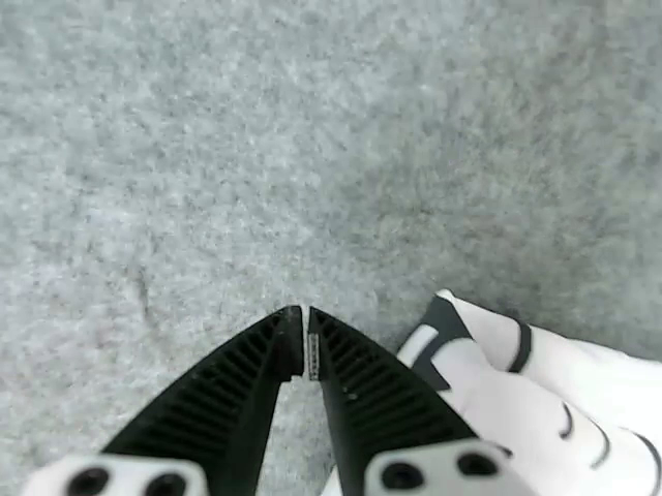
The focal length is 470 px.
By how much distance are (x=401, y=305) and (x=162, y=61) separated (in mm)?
97

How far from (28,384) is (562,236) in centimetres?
17.3

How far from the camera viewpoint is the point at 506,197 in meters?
0.138

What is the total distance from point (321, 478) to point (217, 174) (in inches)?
4.45

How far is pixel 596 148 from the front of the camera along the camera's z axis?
0.441ft

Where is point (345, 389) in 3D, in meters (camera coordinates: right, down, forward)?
(0.005, 0.029, 0.095)

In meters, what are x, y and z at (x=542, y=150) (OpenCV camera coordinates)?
(0.063, -0.026, 0.134)

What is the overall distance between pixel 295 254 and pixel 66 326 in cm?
7.3

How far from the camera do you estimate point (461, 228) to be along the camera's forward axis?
0.140m

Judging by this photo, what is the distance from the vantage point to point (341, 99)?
128mm

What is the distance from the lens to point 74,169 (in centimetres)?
13.1

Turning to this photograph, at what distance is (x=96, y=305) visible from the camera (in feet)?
0.470

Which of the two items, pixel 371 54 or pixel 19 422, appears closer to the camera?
pixel 371 54

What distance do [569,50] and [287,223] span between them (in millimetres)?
89

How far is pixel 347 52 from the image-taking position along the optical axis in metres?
0.124

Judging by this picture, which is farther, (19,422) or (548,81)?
(19,422)

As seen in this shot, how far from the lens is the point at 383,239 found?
14.0cm

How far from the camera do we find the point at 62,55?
0.122m

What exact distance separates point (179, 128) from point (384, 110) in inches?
2.20

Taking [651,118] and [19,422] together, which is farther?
[19,422]

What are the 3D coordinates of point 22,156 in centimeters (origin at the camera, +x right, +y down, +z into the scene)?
(-8.1, -2.4, 12.9)
